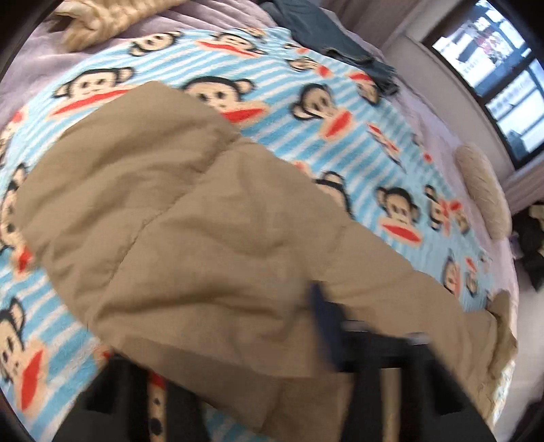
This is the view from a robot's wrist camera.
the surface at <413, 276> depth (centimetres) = 14.1
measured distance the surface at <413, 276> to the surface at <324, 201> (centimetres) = 9.9
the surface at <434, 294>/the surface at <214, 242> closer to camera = surface at <214, 242>
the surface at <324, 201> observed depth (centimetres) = 13.3
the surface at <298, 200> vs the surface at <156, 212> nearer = surface at <156, 212>
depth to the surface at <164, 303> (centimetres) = 7.6
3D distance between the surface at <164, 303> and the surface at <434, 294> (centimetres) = 20.5
